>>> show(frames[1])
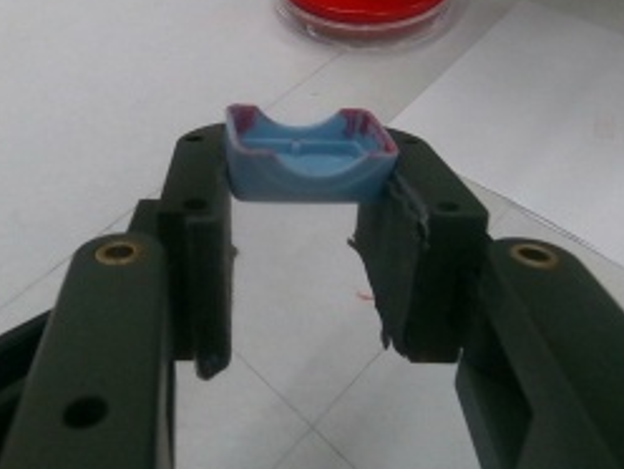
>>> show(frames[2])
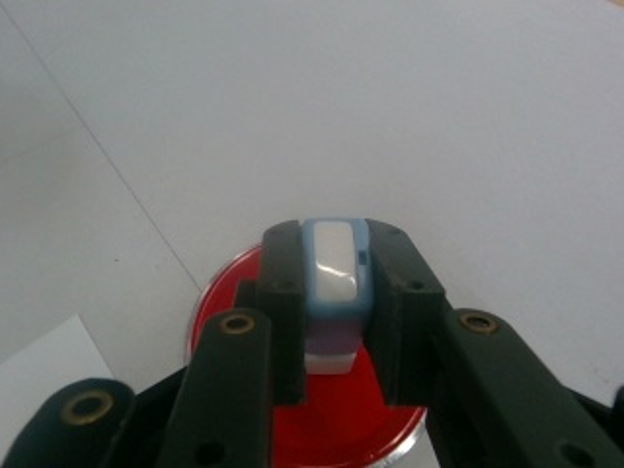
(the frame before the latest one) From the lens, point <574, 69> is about 22.0 cm away.
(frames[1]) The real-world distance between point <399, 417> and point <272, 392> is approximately 3.3 cm.
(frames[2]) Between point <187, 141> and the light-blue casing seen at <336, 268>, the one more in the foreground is the light-blue casing seen at <336, 268>.
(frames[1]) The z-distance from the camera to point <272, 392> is 14.7 cm.
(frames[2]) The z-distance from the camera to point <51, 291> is 15.3 cm.
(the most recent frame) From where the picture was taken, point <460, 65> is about 23.0 cm away.
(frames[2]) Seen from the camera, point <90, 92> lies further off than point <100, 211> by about 4.1 cm.
